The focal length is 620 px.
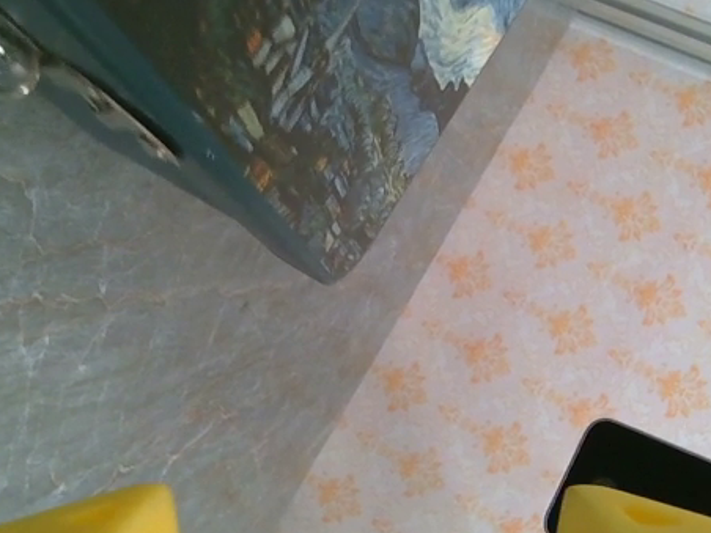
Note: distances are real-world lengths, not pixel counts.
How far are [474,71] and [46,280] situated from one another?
12.9 cm

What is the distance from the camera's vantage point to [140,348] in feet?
0.762

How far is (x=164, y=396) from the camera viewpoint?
0.883 feet

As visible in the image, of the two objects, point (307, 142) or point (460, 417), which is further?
point (460, 417)

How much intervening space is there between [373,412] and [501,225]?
24.9 cm

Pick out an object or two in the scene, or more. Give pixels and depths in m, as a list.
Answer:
- patterned wall (618, 268): 0.652 m

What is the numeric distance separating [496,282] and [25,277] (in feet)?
1.855

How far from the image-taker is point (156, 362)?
0.247 m

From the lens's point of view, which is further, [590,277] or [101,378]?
[590,277]

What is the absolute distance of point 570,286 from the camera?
0.659 metres

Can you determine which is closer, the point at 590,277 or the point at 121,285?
the point at 121,285

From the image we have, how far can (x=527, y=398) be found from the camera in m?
0.646

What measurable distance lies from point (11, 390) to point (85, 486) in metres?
0.084

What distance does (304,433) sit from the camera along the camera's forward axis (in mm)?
525

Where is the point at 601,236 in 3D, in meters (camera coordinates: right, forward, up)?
(0.265, 0.663, 0.032)

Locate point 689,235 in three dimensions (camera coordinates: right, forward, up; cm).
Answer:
(35.1, 64.4, 3.3)

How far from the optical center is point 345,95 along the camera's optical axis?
0.337ft

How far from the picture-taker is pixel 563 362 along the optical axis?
646 mm
